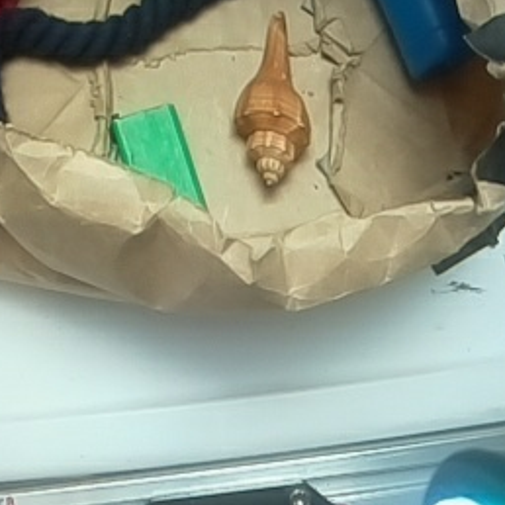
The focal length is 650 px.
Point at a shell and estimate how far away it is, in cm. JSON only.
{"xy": [271, 110], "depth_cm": 25.2}
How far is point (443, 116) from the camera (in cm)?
26.3
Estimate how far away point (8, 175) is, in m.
0.167
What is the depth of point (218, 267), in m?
0.165
